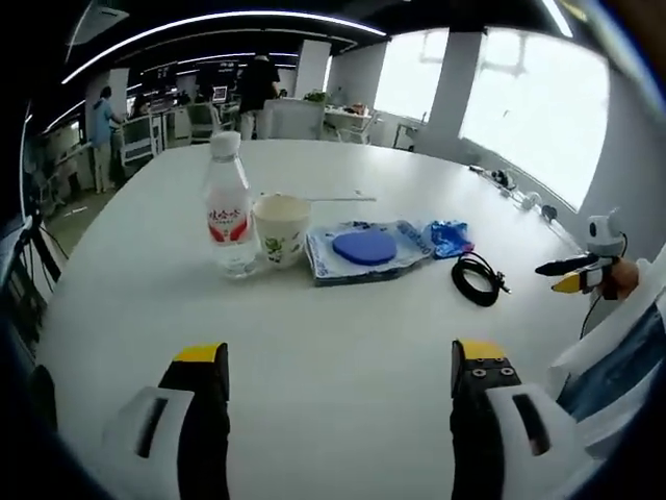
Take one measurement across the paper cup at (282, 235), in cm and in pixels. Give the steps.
Real span ≈ 9.8 cm
Opposite edges: (282, 194), (282, 267)
Span in pixels = 267 − 194 = 73 px
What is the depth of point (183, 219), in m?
0.34
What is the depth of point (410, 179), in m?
0.70
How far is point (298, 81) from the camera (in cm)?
424.9
